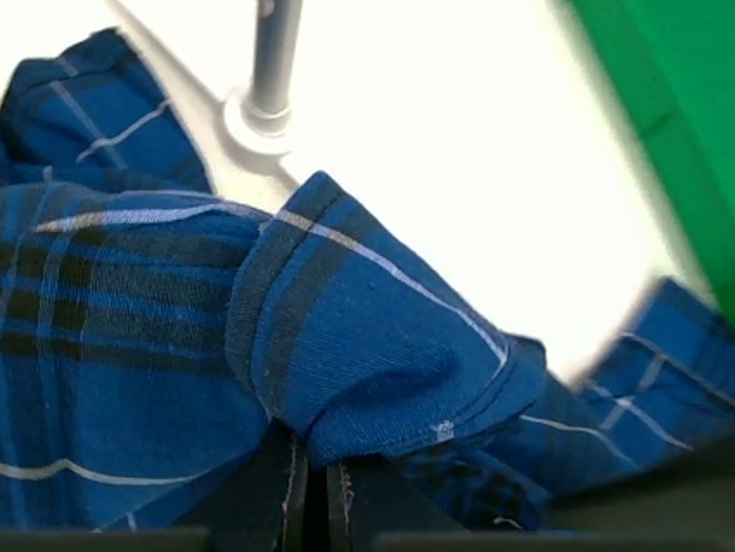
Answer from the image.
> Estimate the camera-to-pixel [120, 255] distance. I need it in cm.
approx. 15.1 centimeters
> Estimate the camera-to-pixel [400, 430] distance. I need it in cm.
approx. 10.7 centimeters
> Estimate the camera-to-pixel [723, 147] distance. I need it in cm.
approx. 53.9 centimeters
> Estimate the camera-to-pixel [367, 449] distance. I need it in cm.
approx. 10.6 centimeters
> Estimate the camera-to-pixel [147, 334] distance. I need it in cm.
approx. 14.4 centimeters
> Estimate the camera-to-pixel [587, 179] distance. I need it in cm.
approx. 50.3 centimeters
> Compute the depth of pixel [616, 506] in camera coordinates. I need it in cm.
approx. 20.2 centimeters
